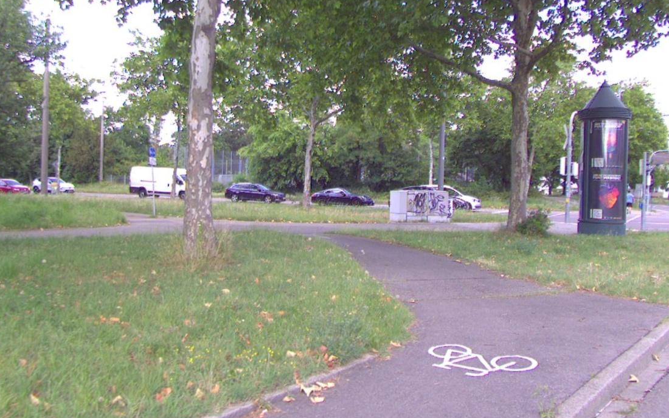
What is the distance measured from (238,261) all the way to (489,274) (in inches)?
162

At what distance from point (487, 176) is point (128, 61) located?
128ft

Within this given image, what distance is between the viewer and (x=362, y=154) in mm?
58194

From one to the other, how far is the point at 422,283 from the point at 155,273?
3787mm

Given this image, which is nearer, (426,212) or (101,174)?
(426,212)

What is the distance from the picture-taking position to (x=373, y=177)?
61992 mm

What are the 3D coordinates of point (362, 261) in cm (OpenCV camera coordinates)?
(47, 88, 1084)

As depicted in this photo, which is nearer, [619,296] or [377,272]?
[619,296]

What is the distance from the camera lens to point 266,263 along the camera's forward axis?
8875mm

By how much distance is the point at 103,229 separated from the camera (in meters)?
16.4

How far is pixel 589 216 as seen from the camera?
22666 mm

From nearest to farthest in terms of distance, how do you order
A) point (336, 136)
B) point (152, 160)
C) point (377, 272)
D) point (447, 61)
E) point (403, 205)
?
point (377, 272), point (447, 61), point (152, 160), point (403, 205), point (336, 136)

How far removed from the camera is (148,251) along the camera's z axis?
1017cm

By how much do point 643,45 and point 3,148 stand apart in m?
22.2

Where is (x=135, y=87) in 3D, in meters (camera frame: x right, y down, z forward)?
(-12.96, -7.62, 37.86)

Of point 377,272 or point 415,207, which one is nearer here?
point 377,272

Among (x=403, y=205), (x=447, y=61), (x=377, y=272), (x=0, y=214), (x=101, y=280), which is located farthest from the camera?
(x=403, y=205)

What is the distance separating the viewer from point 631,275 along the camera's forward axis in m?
9.93

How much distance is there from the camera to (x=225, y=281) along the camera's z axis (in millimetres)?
7322

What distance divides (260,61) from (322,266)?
6.59 meters

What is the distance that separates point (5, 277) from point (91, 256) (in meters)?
1.78

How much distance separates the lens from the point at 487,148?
70.4 m

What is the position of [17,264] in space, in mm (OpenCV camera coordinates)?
(-4531, 781, 8207)
